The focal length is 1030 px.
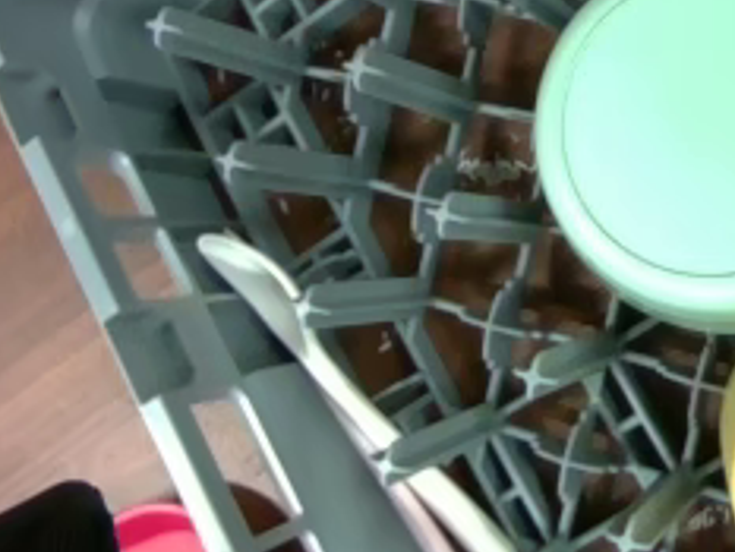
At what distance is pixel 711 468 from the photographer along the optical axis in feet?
1.11

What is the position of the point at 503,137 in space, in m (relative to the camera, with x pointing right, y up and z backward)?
(0.051, 0.052, -0.382)

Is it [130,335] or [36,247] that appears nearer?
[130,335]

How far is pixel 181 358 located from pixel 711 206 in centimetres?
18.2

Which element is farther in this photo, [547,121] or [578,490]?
[578,490]

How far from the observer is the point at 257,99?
1.396 feet

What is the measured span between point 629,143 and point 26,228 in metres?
0.32

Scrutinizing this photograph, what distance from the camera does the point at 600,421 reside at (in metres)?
0.36

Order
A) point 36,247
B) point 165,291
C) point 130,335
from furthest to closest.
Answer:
point 36,247
point 165,291
point 130,335

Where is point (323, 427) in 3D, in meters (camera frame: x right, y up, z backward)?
(-0.013, -0.053, -0.386)

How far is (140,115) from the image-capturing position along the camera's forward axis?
0.42 meters

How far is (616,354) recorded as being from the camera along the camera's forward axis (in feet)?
1.14

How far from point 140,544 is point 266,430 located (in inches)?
5.04

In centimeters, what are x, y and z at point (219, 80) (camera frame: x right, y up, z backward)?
(-5.8, 8.1, -43.6)

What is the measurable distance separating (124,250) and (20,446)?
0.15 m

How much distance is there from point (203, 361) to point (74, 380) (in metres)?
0.14

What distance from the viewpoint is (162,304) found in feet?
1.18

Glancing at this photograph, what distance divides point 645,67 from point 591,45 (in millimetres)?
16

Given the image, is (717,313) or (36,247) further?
(36,247)

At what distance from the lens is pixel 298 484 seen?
36.2cm

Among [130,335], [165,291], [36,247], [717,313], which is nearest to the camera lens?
[717,313]

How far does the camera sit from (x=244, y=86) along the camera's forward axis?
0.43 meters

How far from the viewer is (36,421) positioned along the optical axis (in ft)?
1.63
